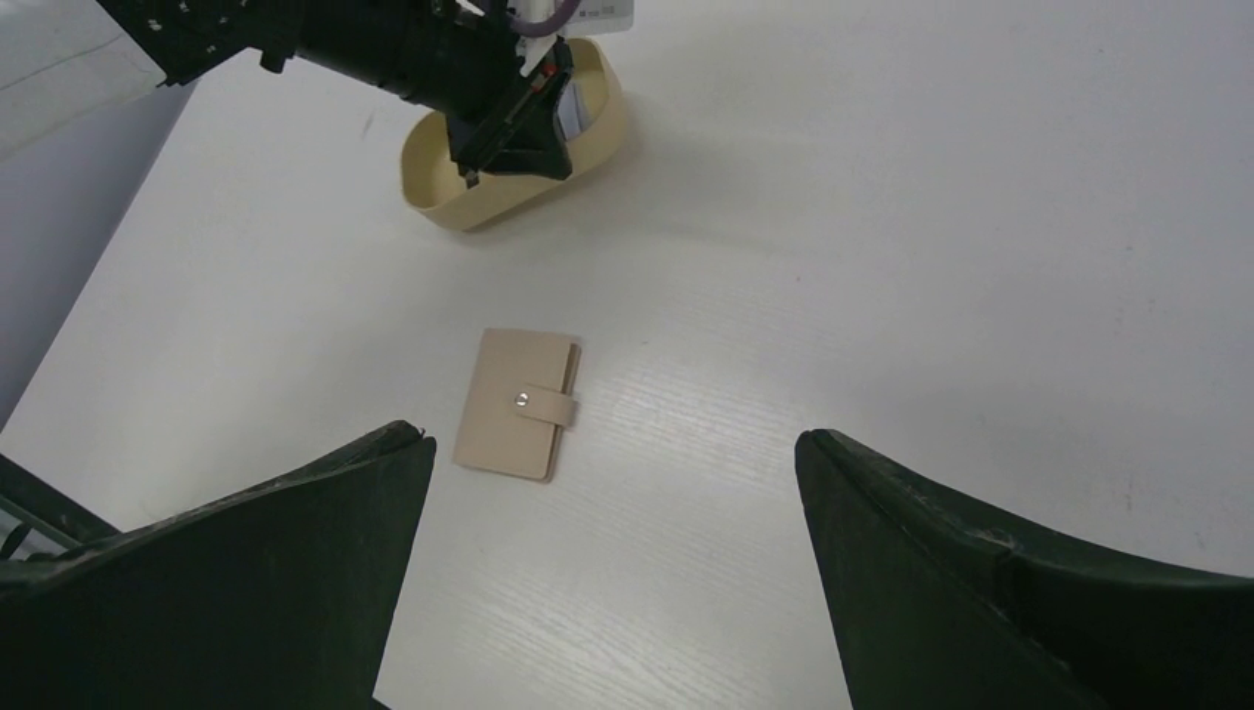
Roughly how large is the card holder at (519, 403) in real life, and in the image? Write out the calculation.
Actual size ≈ 10.8 cm
Edge pixels: (504, 474), (538, 333)
Size in the image = sqrt((538 - 504)^2 + (474 - 333)^2) = 145 px
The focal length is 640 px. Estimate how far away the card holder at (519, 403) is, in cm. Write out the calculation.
Distance from the camera = focal length * actual size / size in the image = 640 * 10.8 / 145 = 47.7 cm
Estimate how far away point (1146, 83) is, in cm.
41.0
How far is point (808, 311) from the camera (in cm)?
43.5
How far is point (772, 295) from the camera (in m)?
0.445
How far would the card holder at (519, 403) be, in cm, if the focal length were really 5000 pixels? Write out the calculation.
Distance from the camera = focal length * actual size / size in the image = 5000 * 10.8 / 145 = 372.4 cm
